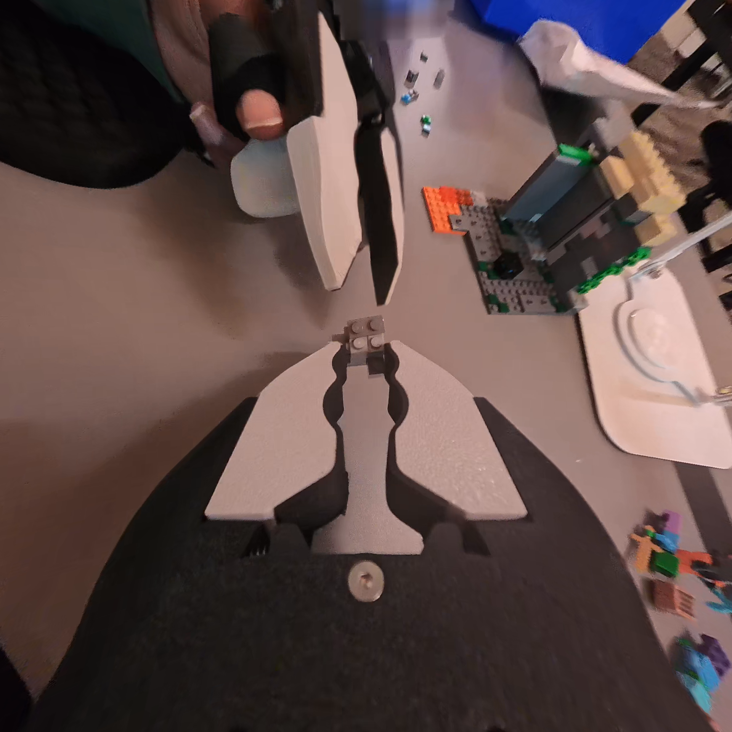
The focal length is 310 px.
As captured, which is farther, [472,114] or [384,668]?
[472,114]

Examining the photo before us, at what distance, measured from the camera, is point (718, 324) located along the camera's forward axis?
0.359 m

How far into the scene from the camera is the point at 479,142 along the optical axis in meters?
0.335

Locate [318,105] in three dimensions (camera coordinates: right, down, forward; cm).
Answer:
(-1.6, -8.6, 10.2)

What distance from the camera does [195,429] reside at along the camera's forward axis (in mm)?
160

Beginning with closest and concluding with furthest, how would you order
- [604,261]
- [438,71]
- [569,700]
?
[569,700] → [604,261] → [438,71]

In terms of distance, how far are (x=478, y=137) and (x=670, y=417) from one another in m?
0.337

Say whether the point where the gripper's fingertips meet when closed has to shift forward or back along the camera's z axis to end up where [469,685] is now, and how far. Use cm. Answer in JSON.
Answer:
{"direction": "back", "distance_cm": 10.4}

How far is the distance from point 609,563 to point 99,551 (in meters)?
0.183

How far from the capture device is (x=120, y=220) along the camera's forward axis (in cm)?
18.5

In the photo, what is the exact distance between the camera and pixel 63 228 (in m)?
0.174

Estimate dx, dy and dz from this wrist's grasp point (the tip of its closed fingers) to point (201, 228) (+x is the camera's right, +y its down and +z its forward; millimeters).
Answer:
(-107, -81, 56)

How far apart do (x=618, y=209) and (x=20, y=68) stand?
0.389 m

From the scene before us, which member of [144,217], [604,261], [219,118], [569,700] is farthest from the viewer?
[604,261]

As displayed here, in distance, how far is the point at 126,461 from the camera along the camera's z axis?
0.147 metres

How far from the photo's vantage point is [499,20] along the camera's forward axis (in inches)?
16.23

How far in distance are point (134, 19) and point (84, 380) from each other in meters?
0.198

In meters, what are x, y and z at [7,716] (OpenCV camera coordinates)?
(-0.123, 0.121, 0.106)

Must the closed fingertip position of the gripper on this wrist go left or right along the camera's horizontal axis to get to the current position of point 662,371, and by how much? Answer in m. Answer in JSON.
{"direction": "right", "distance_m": 0.273}

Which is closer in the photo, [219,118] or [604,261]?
[219,118]

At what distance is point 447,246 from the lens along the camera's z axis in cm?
26.5

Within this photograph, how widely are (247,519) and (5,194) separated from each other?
24.2 centimetres

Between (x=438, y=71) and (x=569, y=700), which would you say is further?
(x=438, y=71)

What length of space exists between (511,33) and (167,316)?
0.621 meters

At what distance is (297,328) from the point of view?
0.647ft

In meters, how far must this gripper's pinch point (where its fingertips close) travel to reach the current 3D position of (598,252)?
0.227

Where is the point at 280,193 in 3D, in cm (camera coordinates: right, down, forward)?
(-3.5, -7.0, 12.4)
